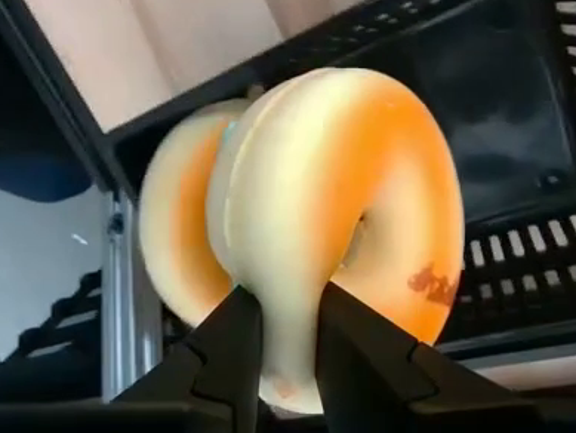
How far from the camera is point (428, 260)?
126mm

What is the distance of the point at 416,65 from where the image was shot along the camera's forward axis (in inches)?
7.24

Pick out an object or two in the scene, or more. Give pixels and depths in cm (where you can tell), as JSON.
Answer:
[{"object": "black wire basket", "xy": [548, 186]}, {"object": "orange-yellow donut", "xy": [348, 214], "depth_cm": 10.1}]

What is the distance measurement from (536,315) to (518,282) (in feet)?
0.044

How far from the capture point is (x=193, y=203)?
0.136 meters

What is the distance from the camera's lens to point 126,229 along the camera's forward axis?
22.9 cm

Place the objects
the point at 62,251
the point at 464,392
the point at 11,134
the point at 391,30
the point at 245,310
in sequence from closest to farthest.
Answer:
the point at 464,392
the point at 245,310
the point at 391,30
the point at 11,134
the point at 62,251

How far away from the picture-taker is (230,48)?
0.202 meters

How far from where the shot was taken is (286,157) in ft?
0.305

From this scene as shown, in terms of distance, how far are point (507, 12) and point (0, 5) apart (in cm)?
20.8

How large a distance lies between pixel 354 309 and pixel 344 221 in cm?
1.9

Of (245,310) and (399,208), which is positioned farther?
(399,208)

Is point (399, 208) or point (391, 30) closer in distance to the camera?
point (399, 208)

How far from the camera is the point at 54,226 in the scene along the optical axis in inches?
54.08

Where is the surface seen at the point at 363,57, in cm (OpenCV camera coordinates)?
(2.8, -6.0, 18.7)

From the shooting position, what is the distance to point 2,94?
1.536 feet

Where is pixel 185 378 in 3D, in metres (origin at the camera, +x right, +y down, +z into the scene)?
(-0.014, 0.022, 0.063)

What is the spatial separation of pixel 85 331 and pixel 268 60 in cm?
26.5
